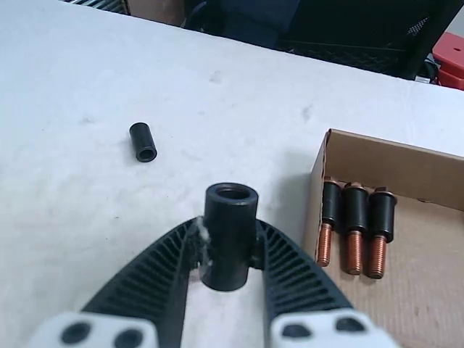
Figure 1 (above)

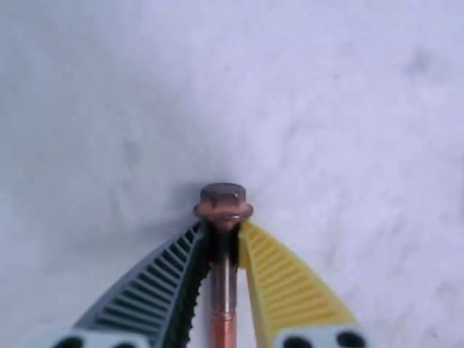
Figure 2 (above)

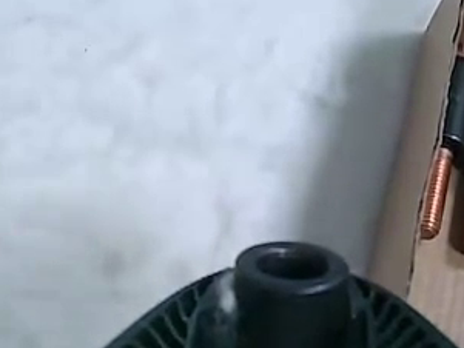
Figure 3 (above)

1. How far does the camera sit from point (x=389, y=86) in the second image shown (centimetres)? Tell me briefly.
13.3 cm from the camera.
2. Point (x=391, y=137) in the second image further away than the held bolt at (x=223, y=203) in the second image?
Yes
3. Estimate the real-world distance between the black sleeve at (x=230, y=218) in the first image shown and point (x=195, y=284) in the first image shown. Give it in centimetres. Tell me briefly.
I'd say 11.4 cm.
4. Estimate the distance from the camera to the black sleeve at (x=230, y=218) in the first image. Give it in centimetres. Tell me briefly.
Around 11.9 cm.
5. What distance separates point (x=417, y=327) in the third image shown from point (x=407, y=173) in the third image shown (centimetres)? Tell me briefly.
Close to 10.5 cm.
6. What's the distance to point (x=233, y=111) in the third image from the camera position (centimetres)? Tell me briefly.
Roughly 23.3 cm.
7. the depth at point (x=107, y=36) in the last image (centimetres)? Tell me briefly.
It's 24.0 cm away.
